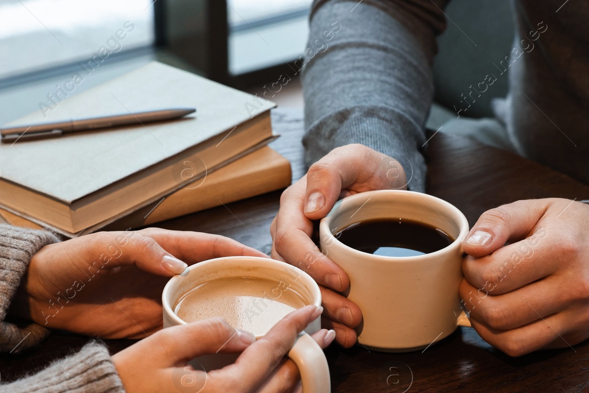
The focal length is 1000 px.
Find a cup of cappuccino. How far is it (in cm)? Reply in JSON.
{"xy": [255, 312], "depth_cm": 55.8}
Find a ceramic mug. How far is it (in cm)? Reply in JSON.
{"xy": [283, 281], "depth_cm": 56.3}
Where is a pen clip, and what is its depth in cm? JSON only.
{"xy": [31, 136], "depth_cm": 71.6}
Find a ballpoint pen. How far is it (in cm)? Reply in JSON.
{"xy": [88, 123], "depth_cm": 72.3}
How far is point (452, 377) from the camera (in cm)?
58.5
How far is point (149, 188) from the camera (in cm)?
68.9
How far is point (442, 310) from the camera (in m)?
0.580
